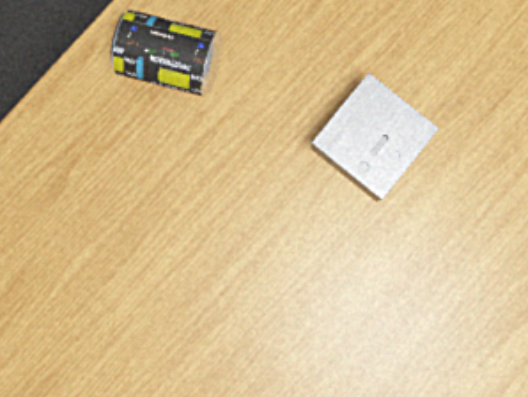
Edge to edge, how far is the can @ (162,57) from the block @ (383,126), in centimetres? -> about 13.0 centimetres
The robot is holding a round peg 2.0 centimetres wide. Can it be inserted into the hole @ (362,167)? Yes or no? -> no
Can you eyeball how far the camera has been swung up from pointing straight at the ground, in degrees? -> about 4°
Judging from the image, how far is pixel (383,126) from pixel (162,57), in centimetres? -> about 25.2 centimetres
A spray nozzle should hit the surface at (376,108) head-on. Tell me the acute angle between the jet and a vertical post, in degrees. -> about 0°
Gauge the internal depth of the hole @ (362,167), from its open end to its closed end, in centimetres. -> about 1.0 centimetres
